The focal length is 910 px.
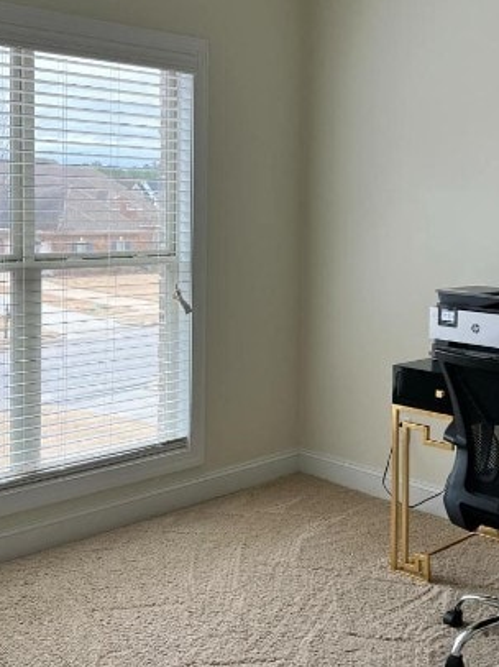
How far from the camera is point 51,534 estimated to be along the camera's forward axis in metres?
3.78

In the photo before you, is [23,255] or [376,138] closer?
[23,255]

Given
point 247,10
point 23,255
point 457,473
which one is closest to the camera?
point 457,473

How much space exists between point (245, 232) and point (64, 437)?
132cm

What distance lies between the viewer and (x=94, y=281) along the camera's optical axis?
3817 mm

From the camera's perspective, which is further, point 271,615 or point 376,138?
point 376,138

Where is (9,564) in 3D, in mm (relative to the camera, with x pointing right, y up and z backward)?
(-927, -884, -3621)

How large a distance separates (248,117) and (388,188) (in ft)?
2.47

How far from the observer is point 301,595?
11.0 feet

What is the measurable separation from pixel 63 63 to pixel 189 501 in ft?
6.68

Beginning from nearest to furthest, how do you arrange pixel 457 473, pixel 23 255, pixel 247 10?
pixel 457 473
pixel 23 255
pixel 247 10

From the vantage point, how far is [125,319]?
3.96 metres

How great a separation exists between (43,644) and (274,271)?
2.18m

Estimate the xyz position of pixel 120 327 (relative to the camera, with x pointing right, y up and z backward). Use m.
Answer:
(-0.55, 0.03, -3.94)

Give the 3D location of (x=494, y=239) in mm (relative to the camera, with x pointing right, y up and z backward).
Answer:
(1067, 411, -3896)

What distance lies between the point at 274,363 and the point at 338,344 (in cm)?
34

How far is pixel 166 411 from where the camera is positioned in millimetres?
4187

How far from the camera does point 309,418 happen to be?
187 inches

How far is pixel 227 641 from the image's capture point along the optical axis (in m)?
3.02

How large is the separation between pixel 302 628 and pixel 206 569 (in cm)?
59

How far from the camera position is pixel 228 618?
3.18 meters

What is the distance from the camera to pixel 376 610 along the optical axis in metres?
3.23

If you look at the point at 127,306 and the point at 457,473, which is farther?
the point at 127,306
